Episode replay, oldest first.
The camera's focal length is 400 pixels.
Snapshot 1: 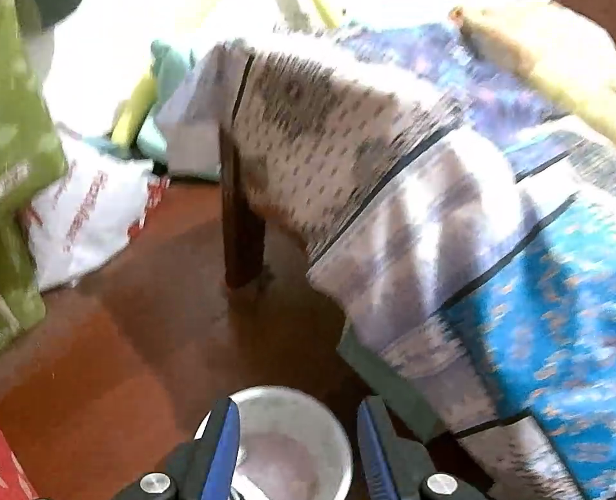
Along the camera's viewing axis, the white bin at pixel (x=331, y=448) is 44.0 cm out.
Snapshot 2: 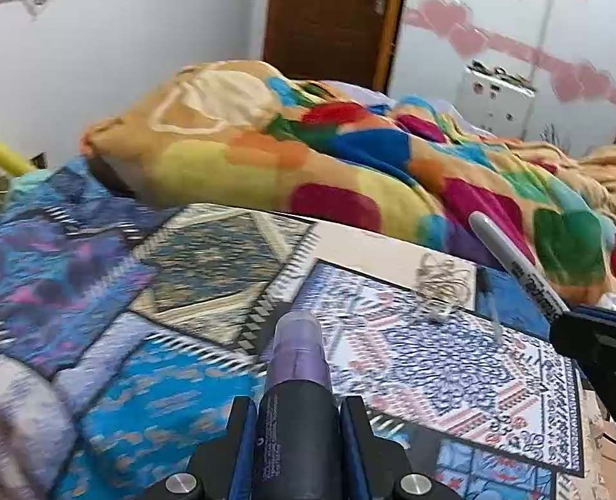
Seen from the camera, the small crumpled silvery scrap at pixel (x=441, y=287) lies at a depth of 45.1 cm.
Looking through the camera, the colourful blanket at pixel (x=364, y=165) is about 62.8 cm away.
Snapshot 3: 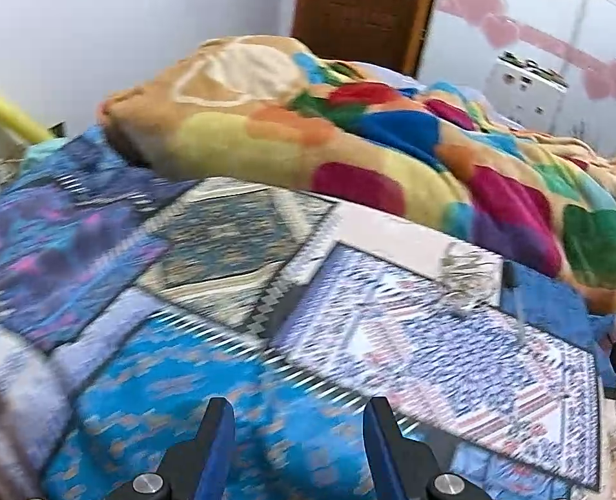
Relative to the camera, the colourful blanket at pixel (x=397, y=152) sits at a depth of 57.3 cm.
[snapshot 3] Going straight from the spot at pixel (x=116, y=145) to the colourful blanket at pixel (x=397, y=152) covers 48.6 cm.
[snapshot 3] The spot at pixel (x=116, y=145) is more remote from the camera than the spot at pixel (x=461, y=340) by 29.9 cm.
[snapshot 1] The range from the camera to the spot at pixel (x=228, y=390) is 63.4 cm.
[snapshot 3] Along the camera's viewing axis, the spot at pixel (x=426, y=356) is 33.0 cm out.
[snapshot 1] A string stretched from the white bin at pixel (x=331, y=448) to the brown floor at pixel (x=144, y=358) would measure 38.8 cm.
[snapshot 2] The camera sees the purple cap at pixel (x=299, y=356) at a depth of 12.5 cm.
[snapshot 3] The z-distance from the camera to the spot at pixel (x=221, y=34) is 196.9 cm.
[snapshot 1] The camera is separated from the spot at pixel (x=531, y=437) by 27.2 cm.
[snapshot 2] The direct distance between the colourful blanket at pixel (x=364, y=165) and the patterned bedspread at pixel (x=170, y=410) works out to 47.7 cm.
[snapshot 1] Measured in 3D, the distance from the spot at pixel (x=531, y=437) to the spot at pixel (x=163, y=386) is 56.9 cm.
